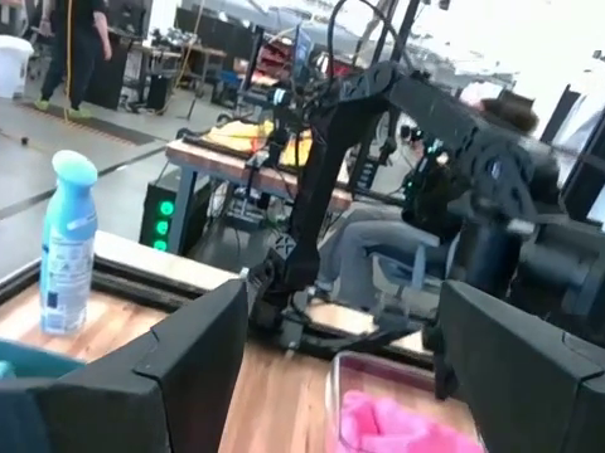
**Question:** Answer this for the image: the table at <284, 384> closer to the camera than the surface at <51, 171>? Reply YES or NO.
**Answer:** YES

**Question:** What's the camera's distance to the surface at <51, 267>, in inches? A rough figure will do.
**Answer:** ~21 in

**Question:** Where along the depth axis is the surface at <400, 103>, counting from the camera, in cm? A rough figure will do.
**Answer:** ~47 cm

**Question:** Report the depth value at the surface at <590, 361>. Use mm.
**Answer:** ~64 mm

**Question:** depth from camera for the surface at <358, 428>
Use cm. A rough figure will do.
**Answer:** ~47 cm

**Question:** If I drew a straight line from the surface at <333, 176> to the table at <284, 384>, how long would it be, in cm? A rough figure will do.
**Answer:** ~31 cm

